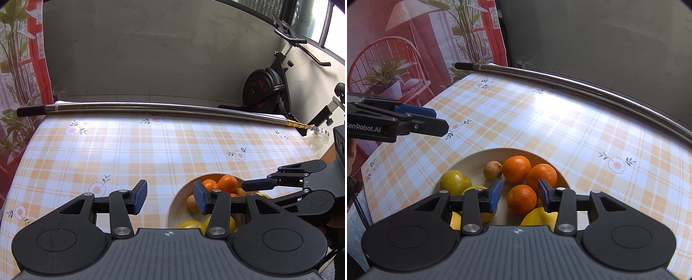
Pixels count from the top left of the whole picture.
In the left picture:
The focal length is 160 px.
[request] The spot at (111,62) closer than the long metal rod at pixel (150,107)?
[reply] No
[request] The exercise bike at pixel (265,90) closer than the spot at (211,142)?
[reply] No
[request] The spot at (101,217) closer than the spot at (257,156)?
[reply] Yes
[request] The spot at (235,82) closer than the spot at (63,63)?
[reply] No
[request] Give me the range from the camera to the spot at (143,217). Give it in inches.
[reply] 9.2 inches
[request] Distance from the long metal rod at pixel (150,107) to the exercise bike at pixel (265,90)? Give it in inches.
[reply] 44.1 inches
